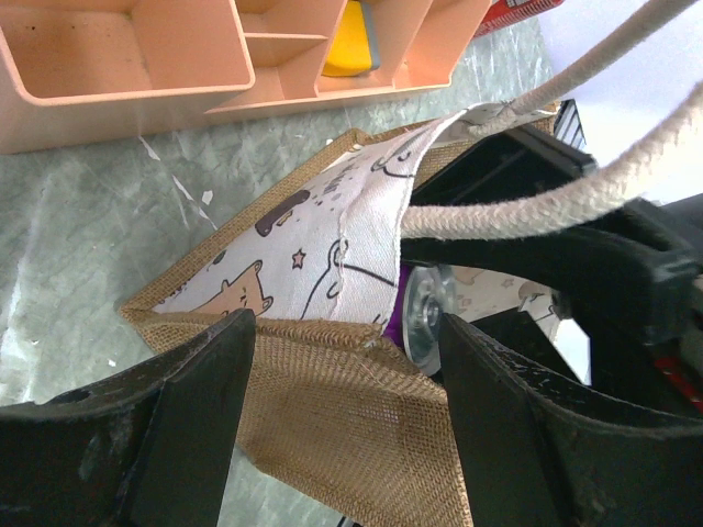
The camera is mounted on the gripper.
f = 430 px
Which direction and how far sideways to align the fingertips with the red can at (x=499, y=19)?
Right 5.4 inches

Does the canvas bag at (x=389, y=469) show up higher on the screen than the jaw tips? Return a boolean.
False

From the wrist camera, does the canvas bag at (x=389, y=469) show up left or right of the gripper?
Right

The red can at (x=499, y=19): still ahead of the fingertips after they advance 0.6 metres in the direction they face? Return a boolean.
False

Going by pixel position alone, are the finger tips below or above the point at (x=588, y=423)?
Above

